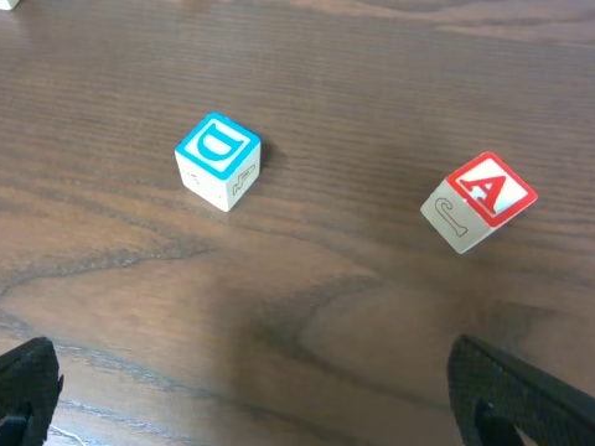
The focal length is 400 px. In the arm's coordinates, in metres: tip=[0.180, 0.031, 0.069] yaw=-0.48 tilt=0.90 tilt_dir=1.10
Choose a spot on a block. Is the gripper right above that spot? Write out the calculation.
Block: at (482, 193)
Where the gripper would land: (248, 393)
Offset right in the image ~ 0.102 m
Offset up in the image ~ 0.078 m
Image right, in the arm's axes = (cos(yaw), sin(yaw)) = (cos(-0.48), sin(-0.48)) = (0.887, -0.462)
Image up, in the arm's axes = (-sin(yaw), cos(yaw)) = (0.462, 0.887)
Move = offset right * image right + offset up * image up = 0.102 * (0.887, -0.462) + 0.078 * (0.462, 0.887) = (0.127, 0.022) m
Target = tip + move = (0.180, 0.031) + (0.127, 0.022) = (0.307, 0.053) m
Length of the move = sqrt(0.127**2 + 0.022**2) = 0.129 m
Lined up (within 0.02 m)? 0.129 >= 0.02, so no
